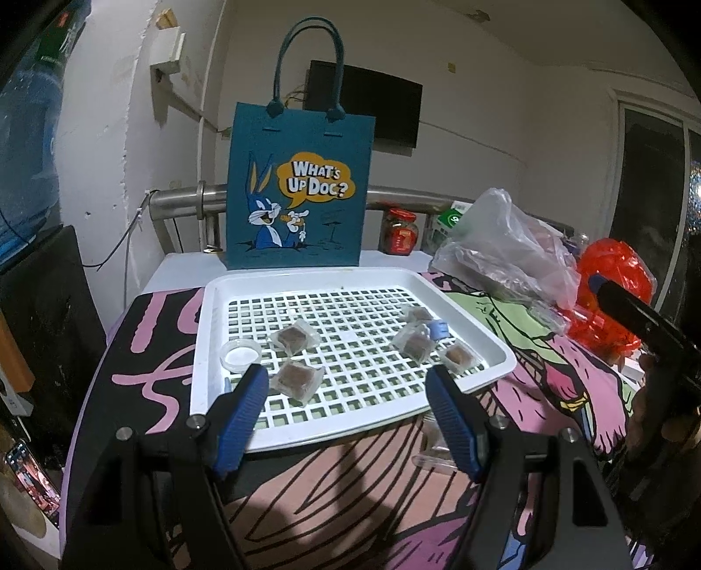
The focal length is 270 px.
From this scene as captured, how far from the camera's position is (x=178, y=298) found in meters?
0.333

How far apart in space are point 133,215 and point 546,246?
30.82 inches

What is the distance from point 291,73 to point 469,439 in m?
1.764

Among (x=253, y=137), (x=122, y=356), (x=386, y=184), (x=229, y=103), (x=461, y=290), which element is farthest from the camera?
(x=386, y=184)

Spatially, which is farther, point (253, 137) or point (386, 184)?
point (386, 184)

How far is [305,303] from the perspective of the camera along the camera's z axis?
35.5 cm

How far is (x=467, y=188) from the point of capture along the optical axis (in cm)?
193.0

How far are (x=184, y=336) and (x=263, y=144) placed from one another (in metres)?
0.332

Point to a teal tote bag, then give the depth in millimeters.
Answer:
(298,193), 456 millimeters

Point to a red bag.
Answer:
(615, 260)

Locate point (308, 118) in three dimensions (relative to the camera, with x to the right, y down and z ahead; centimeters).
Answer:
(-6.9, -31.7, 40.1)

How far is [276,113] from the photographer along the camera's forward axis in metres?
0.371

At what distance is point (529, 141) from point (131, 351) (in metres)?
3.029

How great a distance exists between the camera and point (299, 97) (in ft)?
4.094

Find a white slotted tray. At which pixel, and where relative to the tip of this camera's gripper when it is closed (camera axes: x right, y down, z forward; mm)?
(206, 350), offset (-127, 15, 84)

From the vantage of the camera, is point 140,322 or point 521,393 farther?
point 140,322

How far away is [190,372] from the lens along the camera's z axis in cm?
23.0

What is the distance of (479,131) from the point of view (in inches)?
66.67

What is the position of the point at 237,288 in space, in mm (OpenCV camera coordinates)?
(-151, -11, 346)

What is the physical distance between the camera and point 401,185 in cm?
175.3

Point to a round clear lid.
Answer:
(240, 356)
